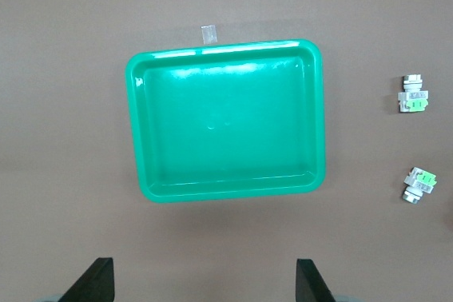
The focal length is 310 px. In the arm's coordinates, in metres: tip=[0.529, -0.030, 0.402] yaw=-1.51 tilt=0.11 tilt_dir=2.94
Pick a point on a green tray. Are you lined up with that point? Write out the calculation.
Green tray: at (227, 125)
Spot straight below the gripper: (226, 139)
Offset right in the image ≈ 0.003 m
Offset up in the image ≈ 0.025 m
Image right, in the arm's axes = (cos(yaw), sin(yaw)) = (cos(-1.51), sin(-1.51)) = (0.061, -0.998)
Image up, in the arm's axes = (-sin(yaw), cos(yaw)) = (0.998, 0.061)
Move = offset right × image right + offset up × image up = 0.003 × (0.061, -0.998) + 0.025 × (0.998, 0.061) = (0.025, -0.001) m
Goal = tip + move = (0.529, -0.030) + (0.025, -0.001) = (0.554, -0.031) m
Distance to move = √(0.025² + (-0.001)²) = 0.025 m
Lined up (within 0.02 m)? 0.025 ≥ 0.02, so no
